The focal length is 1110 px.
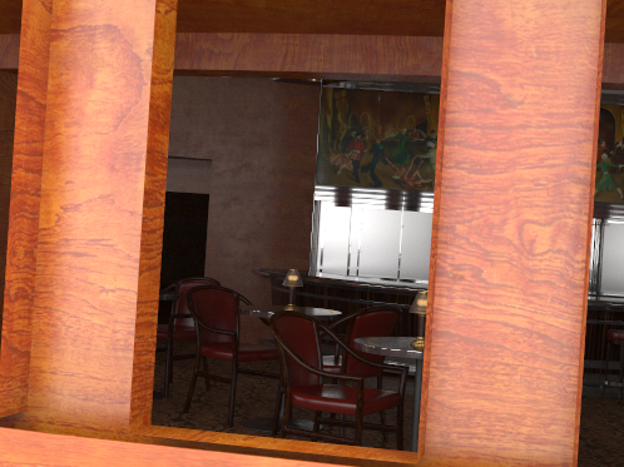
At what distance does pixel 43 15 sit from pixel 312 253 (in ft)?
39.0

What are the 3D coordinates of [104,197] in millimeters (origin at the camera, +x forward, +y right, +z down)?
(3426, -632, -111)

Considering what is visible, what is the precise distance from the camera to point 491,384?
10.3 feet

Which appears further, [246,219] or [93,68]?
[246,219]

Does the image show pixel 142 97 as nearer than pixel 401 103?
Yes

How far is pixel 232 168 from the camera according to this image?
1487 cm

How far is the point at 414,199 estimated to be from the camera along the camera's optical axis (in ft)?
49.2

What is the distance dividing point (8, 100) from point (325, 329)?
2.54 metres

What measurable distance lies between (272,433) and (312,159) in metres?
8.72

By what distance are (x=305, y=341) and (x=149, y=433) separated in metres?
2.41

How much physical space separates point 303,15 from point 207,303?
100 inches

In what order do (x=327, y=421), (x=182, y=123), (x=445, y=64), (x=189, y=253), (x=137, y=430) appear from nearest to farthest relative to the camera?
(x=445, y=64) → (x=137, y=430) → (x=327, y=421) → (x=182, y=123) → (x=189, y=253)

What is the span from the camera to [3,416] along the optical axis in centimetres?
337

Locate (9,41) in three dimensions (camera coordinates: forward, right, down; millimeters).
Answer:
(6560, -1759, -1117)

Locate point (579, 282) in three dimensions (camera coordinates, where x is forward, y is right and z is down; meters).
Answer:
(3.09, 0.75, 0.14)

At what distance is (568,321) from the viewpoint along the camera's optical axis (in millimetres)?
3092

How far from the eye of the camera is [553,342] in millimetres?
3100

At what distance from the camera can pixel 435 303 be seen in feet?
10.4

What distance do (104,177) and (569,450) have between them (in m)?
1.60

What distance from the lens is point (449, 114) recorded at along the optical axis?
316cm

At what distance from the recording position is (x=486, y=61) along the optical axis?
10.3ft

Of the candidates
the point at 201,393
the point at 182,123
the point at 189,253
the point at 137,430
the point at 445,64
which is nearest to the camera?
the point at 445,64

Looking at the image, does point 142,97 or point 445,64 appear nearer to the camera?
point 445,64
